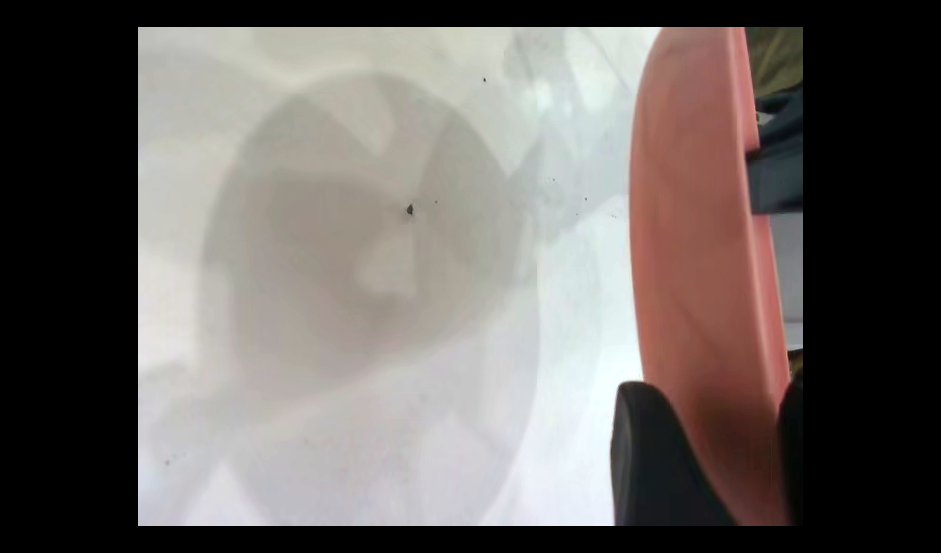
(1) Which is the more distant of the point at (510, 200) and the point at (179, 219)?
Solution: the point at (510, 200)
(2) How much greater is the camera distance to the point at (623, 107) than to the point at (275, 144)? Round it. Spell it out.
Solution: nine inches
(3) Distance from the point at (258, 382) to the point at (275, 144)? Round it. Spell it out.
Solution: three inches
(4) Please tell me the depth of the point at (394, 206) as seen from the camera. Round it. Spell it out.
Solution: eleven inches
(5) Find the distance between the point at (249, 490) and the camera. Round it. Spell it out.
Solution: eight inches
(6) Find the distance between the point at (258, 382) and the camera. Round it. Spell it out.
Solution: nine inches
